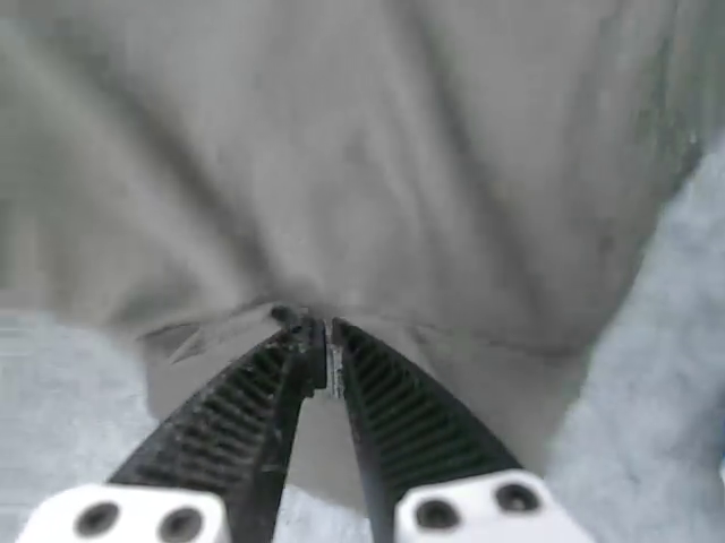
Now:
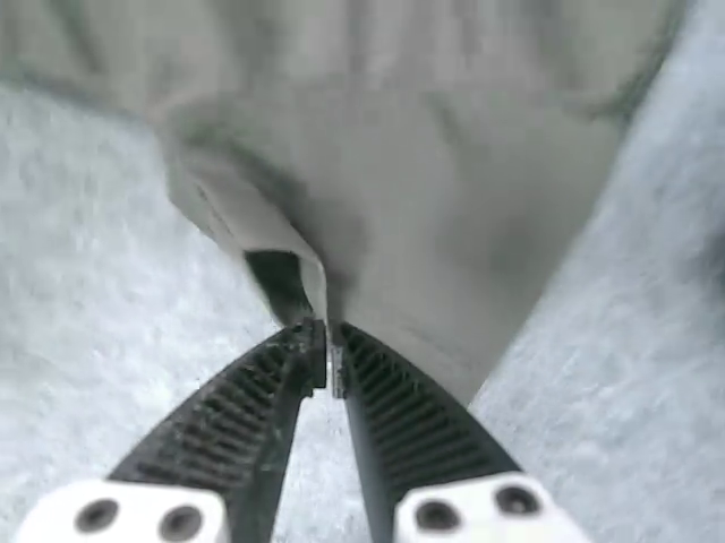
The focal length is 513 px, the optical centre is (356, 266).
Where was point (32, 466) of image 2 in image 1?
out of view
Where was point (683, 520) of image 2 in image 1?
out of view
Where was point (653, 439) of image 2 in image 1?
out of view
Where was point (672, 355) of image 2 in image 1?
[653, 526]
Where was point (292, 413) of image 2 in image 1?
on the gripper
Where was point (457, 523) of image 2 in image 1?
on the gripper
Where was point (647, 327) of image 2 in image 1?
[628, 503]
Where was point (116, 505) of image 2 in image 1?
on the gripper
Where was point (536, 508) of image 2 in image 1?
on the gripper
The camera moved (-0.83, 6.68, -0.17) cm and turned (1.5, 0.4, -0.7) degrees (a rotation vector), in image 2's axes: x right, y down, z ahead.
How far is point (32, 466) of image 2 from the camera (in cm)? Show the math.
Same point in image 1: out of view, so can't triangulate
Estimated depth ≈ 20.7 cm
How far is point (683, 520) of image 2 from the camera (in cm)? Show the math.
Same point in image 1: out of view, so can't triangulate
Estimated depth ≈ 20.4 cm
